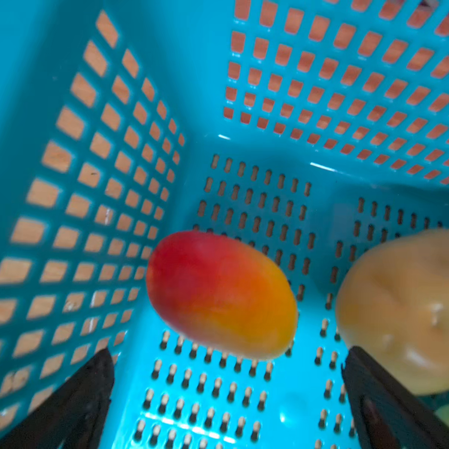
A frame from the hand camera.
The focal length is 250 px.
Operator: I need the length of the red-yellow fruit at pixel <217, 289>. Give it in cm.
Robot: around 7.6 centimetres
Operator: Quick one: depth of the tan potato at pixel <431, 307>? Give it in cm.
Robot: around 10.8 centimetres
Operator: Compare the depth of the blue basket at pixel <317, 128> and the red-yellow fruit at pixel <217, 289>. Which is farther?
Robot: the blue basket
